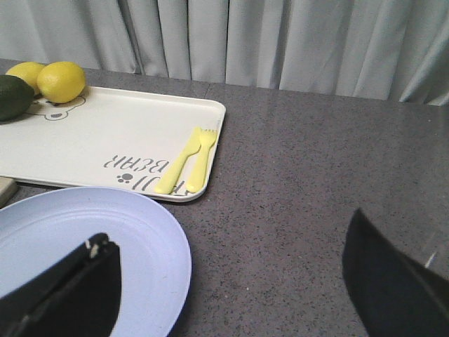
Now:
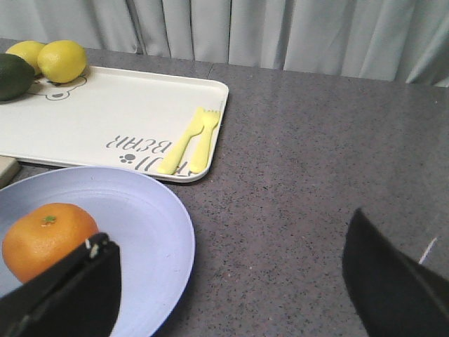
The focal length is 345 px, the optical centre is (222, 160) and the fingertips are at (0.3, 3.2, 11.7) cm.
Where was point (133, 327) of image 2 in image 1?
out of view
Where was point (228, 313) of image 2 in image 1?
[225, 335]
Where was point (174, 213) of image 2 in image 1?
[170, 233]
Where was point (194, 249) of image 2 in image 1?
[190, 270]
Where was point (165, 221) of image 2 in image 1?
[162, 241]
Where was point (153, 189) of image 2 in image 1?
[149, 209]
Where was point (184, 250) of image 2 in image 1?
[181, 271]
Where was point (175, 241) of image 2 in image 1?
[172, 262]
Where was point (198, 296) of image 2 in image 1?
[194, 319]
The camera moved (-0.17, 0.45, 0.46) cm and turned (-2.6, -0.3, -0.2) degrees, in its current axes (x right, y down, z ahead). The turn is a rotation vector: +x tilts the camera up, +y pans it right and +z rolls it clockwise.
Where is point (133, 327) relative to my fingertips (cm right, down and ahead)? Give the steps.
Match in image 1: out of view, so can't triangulate
Estimated depth ≈ 27.6 cm
Right of the camera ≈ -7.0 cm
Down from the camera ≈ 13.2 cm
From the fingertips = (right, down, depth) − fingertips = (-7.0, 13.2, 27.6) − (0.3, 3.2, 11.7) = (-7.3, 10.0, 15.9) cm
Between the fingers? no
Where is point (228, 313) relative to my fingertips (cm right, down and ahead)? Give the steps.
Match in image 1: (225, 335)
Lens distortion: small
With the camera's turn undone = (225, 335) rotated by (2.6, 0.3, 0.2) degrees = (226, 316)
Shift in y = 316 − 313 = 3 px, too small to triangulate
Estimated depth ≈ 29.8 cm
Right of the camera = (x − centre x) × depth ÷ focal length = (228 − 222) × 29.8 ÷ 345 = 0.5 cm
Down from the camera = (y − centre y) × depth ÷ focal length = (313 − 160) × 29.8 ÷ 345 = 13.2 cm
From the fingertips = (right, down, depth) − fingertips = (0.5, 13.2, 29.8) − (0.3, 3.2, 11.7) = (0.2, 10.0, 18.1) cm
Between the fingers? no
